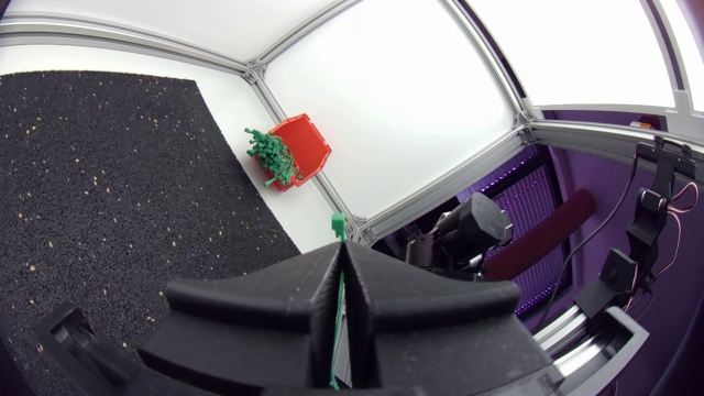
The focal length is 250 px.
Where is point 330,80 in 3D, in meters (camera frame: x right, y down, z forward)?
(-0.038, -0.338, 0.809)

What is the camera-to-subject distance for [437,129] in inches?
31.23

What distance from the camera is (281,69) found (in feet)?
2.700

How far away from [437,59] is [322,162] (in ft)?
1.738

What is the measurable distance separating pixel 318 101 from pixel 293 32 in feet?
0.895

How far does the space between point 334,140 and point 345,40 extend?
35.8 centimetres

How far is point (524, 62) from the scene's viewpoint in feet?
1.811

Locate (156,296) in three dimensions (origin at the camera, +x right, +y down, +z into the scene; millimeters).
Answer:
(-202, 128, 195)

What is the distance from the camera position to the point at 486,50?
67.3 cm

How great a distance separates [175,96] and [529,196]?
3245 mm

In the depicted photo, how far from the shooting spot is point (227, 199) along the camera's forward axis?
0.401m

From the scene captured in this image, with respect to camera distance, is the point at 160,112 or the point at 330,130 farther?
the point at 330,130

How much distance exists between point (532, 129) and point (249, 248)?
0.902m

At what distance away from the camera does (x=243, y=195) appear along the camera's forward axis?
0.452 metres

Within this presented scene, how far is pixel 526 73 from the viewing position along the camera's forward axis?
0.573m

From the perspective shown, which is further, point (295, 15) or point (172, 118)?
point (295, 15)

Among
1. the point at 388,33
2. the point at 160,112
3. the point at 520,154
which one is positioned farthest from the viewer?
the point at 520,154

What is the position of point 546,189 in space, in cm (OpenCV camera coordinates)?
(248.8, 12.6, 228.7)

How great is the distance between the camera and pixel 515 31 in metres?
0.496

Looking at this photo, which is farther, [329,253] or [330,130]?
[330,130]

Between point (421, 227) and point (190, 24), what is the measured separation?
1.935 metres

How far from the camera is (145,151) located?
10.92 inches

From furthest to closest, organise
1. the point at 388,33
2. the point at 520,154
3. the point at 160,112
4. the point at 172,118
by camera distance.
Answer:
1. the point at 520,154
2. the point at 388,33
3. the point at 172,118
4. the point at 160,112
